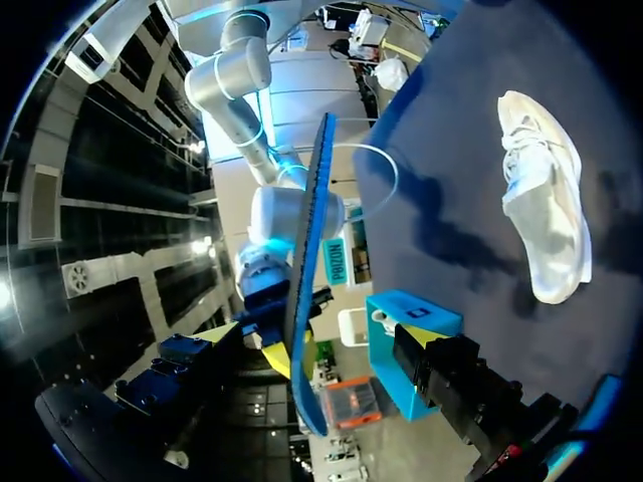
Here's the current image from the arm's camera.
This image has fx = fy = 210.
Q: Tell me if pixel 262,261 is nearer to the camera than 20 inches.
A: yes
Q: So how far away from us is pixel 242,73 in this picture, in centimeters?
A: 29.2
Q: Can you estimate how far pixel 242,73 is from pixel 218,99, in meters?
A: 0.078
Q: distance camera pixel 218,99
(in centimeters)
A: 32.9
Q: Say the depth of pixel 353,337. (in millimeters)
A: 2188
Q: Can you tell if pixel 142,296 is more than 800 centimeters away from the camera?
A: no
